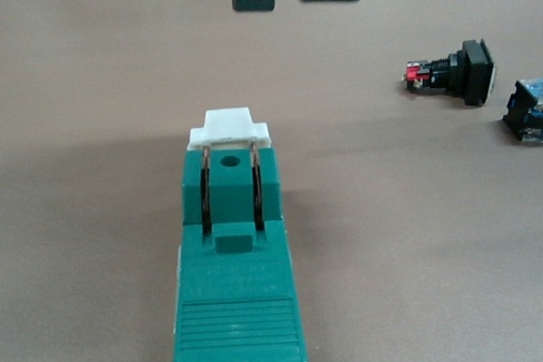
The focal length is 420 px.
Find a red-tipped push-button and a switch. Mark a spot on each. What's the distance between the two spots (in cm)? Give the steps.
Red-tipped push-button: pixel (456, 73), depth ~ 32.3 cm
Switch: pixel (238, 289), depth ~ 15.1 cm
Gap across the image ~ 22.1 cm
Depth gap = 32.3 - 15.1 = 17.2 cm
Straight-line distance = sqrt(gap across the image**2 + depth gap**2) = sqrt(22.1**2 + 17.2**2) = 28.0 cm
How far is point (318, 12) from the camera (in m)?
0.50
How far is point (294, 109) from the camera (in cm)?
31.9
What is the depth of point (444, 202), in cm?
23.5
